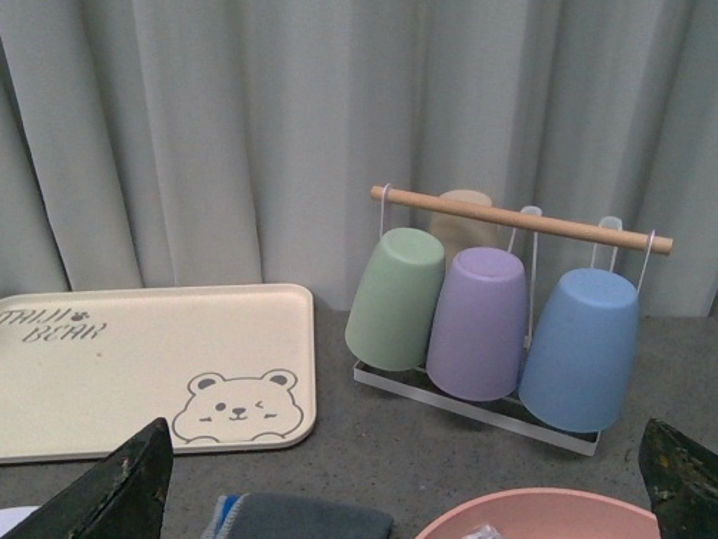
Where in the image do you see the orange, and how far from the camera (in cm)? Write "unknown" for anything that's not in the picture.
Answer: unknown
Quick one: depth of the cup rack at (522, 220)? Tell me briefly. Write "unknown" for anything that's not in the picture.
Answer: Along the camera's viewing axis, the cup rack at (522, 220) is 49.1 centimetres out.
